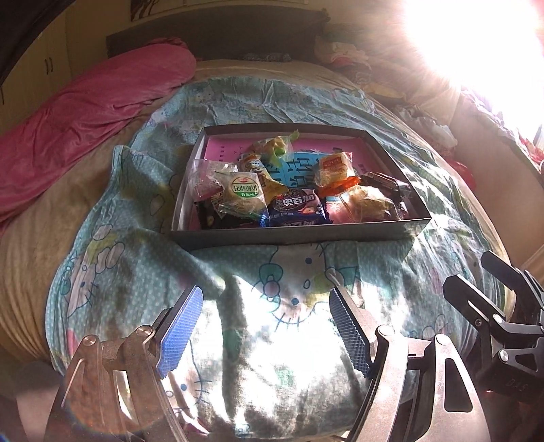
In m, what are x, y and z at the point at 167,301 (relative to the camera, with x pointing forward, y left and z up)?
(0.168, 0.092, -0.062)

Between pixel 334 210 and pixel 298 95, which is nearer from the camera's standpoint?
pixel 334 210

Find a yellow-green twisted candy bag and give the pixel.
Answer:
(275,146)

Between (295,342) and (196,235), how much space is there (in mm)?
132

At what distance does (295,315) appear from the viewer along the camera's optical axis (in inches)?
7.05

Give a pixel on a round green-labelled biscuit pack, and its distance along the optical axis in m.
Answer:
[243, 194], 0.190 m

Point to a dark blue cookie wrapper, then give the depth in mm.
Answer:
(296,207), 213 mm

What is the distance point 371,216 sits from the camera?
0.726ft

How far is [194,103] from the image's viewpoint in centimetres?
48.7

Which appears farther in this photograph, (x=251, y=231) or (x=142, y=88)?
(x=142, y=88)

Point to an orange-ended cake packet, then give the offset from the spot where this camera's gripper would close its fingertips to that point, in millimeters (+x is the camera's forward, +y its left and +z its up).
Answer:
(335, 172), offset (101, -80, 107)

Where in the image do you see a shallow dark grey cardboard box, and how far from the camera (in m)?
(299,231), 0.197 m

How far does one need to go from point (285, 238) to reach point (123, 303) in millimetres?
175

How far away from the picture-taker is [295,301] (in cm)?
18.8

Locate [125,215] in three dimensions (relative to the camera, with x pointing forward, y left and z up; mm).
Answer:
(241, 195, 25)

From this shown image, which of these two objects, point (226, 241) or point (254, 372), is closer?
point (254, 372)

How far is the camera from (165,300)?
0.168m

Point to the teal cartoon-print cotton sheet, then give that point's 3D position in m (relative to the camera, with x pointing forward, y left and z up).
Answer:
(136, 265), at (0.179, 0.131, -0.032)

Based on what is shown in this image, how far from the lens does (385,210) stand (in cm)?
21.4

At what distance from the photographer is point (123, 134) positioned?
16.19 inches

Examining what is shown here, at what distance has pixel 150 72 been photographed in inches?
19.97

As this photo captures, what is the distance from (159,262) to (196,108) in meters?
0.450

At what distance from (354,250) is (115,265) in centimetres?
26.3
